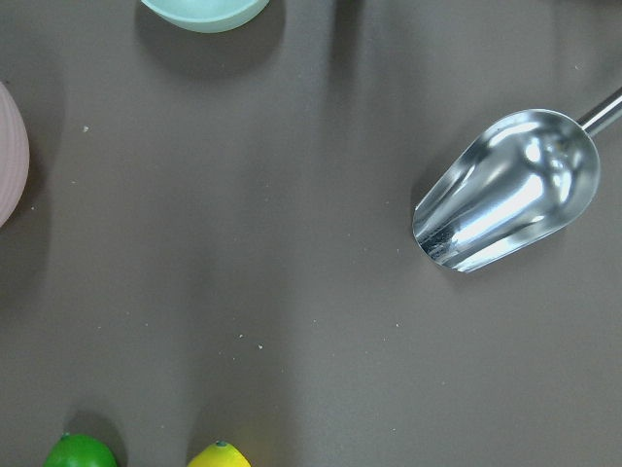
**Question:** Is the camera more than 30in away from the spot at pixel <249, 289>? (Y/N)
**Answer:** N

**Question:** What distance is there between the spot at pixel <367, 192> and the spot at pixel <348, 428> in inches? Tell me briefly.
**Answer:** approx 8.0in

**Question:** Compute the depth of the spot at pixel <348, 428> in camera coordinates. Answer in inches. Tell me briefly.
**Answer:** 15.1in, roughly.

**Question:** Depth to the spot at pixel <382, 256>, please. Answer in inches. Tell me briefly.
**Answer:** It's 15.3in away.

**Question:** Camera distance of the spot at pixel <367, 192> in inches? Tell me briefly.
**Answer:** 15.4in.

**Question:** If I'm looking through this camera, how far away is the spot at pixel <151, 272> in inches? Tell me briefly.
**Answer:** Approximately 15.4in.

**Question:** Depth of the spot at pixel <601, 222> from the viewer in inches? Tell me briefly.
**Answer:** 15.2in, roughly.

